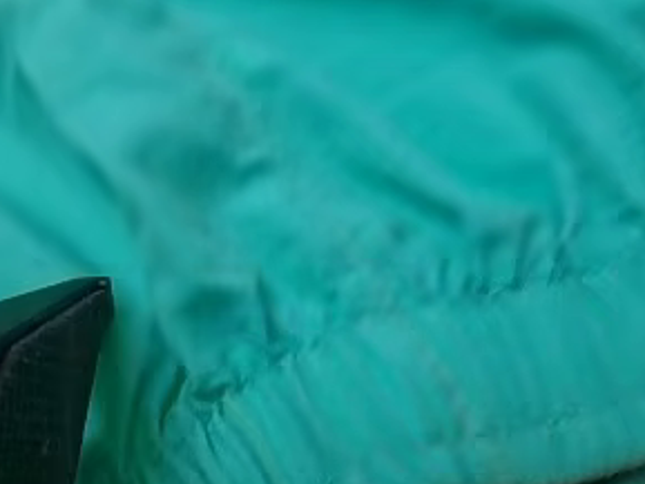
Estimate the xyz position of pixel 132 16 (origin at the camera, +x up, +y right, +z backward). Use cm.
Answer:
(3.2, -2.7, -12.5)

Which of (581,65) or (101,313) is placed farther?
(581,65)

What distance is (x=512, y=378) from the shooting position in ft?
0.312

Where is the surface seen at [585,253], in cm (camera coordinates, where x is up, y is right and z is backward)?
(-0.1, 3.2, -10.7)

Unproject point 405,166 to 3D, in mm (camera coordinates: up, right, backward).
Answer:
(10, 11, -113)

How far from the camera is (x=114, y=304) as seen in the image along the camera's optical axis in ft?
0.328

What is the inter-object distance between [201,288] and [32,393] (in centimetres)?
2.8

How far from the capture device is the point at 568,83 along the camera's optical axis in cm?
12.2

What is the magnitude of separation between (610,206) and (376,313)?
0.035 m

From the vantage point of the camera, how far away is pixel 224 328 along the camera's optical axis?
10.0cm

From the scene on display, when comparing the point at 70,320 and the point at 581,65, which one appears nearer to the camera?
the point at 70,320

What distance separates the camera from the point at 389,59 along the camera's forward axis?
0.417ft

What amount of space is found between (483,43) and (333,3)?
0.077ft

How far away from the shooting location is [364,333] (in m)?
0.097

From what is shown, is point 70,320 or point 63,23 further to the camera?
point 63,23

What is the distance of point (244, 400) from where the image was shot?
0.095m

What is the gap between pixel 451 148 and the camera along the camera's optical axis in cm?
11.8

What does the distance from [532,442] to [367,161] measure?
0.042m

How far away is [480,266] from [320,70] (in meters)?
0.039

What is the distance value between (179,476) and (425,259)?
3.8 centimetres

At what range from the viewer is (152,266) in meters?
0.102
